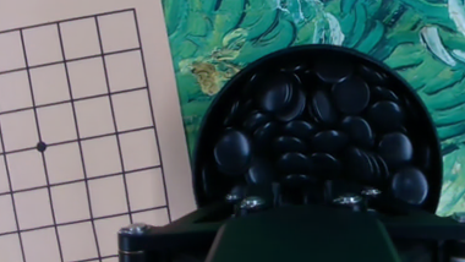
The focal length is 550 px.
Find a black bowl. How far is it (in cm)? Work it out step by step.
Position in the image: (317, 118)
Edges: (202, 124), (434, 129)
Size in the image = √((434 - 202)² + (129 - 124)²) = 232 px
Physical size ≈ 12.2 cm
Distance = focal length · physical size / size in the image = 550 · 12.2 / 232 = 28.9 cm
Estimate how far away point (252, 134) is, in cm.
29.8
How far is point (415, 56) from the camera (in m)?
0.333
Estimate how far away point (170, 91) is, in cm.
33.4
